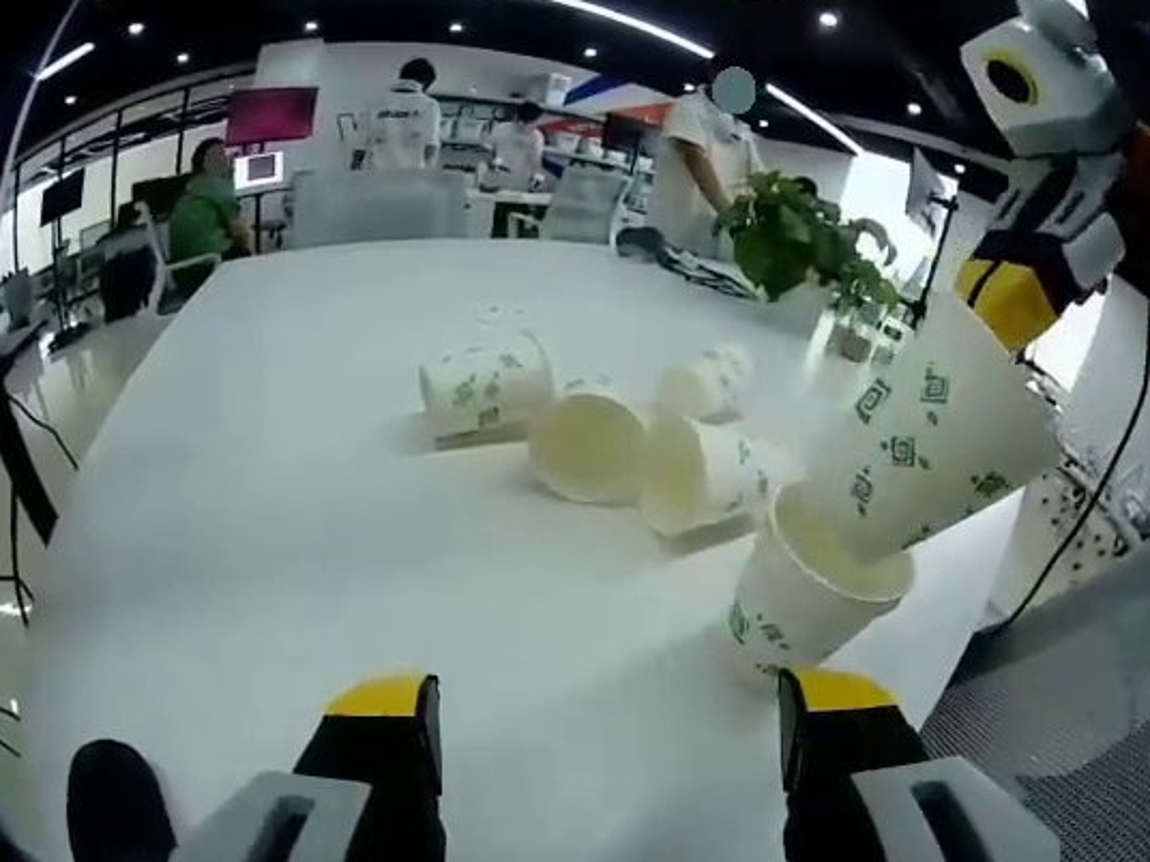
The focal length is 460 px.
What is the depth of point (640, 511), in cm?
29.9
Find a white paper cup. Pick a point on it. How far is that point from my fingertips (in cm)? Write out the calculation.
Where the fingertips would meet: at (599, 641), depth ≈ 12.4 cm
White paper cup: at (709, 387), depth ≈ 37.3 cm
Ahead = object depth - fingertip depth = 37.3 - 12.4 = 24.9 cm
Right of the fingertips ≈ 8.7 cm
Down from the fingertips ≈ -11.7 cm
Distance = √(ahead² + right² + down²) = √(24.9² + 8.7² + (-11.7)²) = 28.9 cm
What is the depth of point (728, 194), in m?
1.391
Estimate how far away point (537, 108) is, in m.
3.056
